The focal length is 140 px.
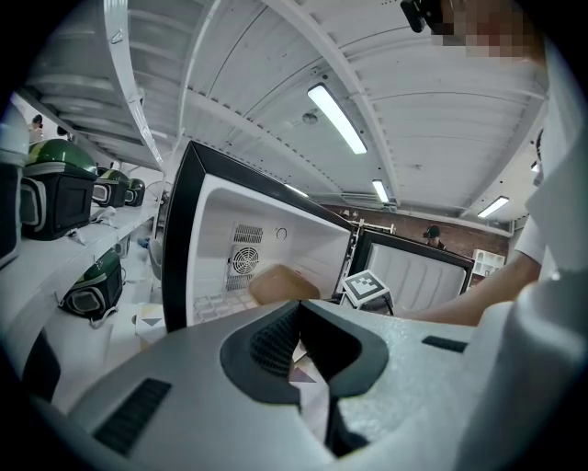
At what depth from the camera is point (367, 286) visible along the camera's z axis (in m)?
0.209

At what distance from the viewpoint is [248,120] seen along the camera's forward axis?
209.7 cm

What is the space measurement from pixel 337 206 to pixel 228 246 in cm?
490.1

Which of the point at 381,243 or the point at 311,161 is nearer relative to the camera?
the point at 381,243

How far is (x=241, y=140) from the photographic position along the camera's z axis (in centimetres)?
281.7

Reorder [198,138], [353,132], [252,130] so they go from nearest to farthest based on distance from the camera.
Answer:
[353,132] → [252,130] → [198,138]

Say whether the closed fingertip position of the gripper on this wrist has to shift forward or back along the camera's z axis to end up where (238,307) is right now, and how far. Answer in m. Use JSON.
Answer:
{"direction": "forward", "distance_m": 0.181}

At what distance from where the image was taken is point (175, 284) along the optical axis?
3.82 inches

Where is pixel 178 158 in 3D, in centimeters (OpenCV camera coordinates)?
(-362.4, -230.3, 323.0)

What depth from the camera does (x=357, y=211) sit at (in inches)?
180.58

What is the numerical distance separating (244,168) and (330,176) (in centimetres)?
420.8

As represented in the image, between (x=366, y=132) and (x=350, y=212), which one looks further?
(x=350, y=212)

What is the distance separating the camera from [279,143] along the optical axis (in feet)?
8.888

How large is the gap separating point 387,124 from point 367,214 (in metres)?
3.334

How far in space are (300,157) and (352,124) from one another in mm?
2014

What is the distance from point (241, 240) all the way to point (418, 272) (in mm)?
511

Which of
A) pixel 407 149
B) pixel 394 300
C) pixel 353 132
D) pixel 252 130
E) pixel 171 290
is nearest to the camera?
pixel 171 290

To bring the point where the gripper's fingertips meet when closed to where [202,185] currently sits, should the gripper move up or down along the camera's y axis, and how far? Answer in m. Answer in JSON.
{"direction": "up", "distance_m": 0.093}

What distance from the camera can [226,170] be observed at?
11.2 centimetres

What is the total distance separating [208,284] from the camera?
0.311 m

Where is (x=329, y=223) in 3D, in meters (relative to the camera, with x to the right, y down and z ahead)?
(0.069, -0.020, 0.280)

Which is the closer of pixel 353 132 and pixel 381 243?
pixel 381 243

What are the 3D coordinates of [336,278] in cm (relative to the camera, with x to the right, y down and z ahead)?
(12.2, 13.5, 39.1)

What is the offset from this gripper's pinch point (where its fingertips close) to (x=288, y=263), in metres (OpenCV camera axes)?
(-0.032, 0.059, 0.389)

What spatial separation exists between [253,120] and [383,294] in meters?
3.040

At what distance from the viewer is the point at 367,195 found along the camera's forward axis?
4.030 meters

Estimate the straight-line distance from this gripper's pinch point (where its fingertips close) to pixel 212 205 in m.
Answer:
0.286
